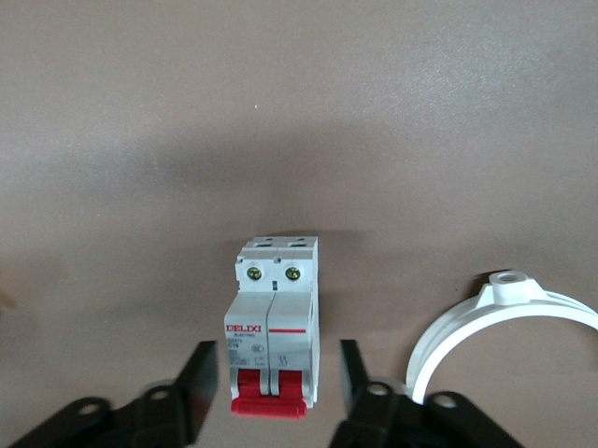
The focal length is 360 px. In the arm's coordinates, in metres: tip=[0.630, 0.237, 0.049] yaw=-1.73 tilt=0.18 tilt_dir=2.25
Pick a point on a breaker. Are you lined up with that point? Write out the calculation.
Breaker: at (272, 327)
Spot straight below the gripper: (277, 356)
Offset right in the picture ~ 0.000 m
Offset up in the picture ~ 0.022 m
Picture right, in the arm's axes = (cos(yaw), sin(yaw)) = (cos(-1.73), sin(-1.73)) = (-0.159, -0.987)
Picture up, in the arm's axes = (-sin(yaw), cos(yaw)) = (0.987, -0.159)
Move = offset right * picture right + offset up * picture up = 0.000 * (-0.159, -0.987) + 0.022 * (0.987, -0.159) = (0.022, -0.003) m
New position = tip + move = (0.630, 0.237) + (0.022, -0.003) = (0.652, 0.234) m
Distance to move = sqrt(0.022**2 + (-0.003)**2) = 0.022 m
Lined up (within 0.02 m)? 0.022 >= 0.02, so no
